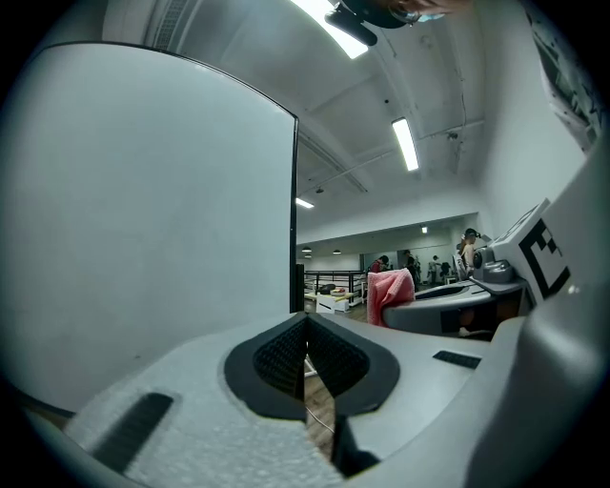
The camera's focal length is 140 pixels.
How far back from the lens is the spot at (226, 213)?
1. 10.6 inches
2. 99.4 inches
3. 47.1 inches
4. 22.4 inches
1

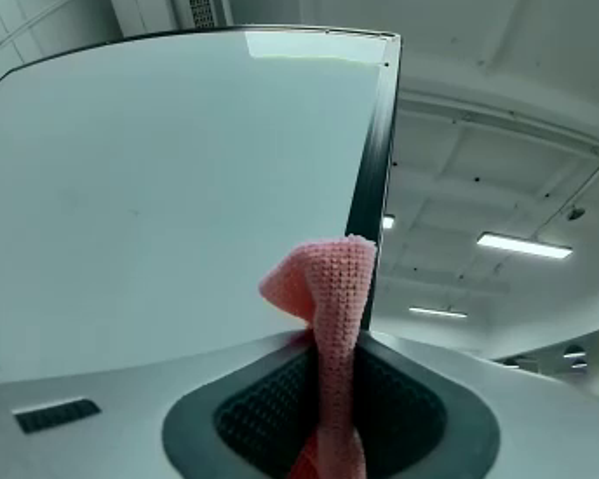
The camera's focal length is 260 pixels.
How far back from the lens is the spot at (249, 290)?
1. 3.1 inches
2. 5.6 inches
2

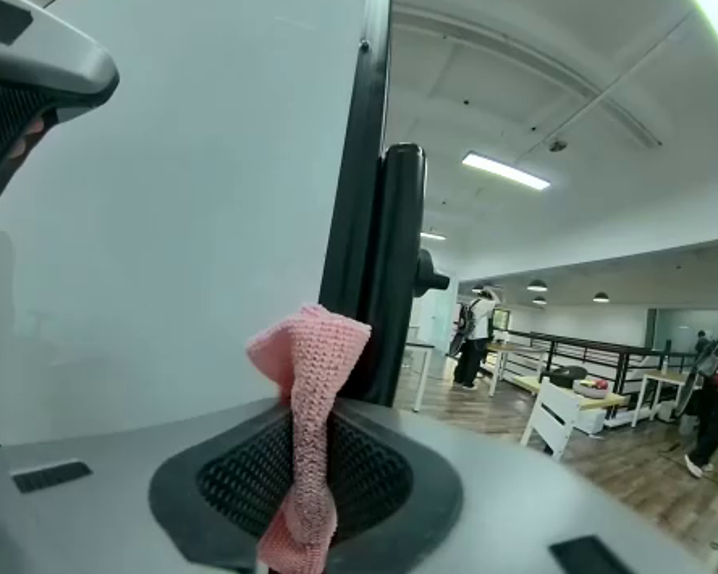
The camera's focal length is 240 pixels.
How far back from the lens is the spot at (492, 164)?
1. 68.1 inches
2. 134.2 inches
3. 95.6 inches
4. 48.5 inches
3

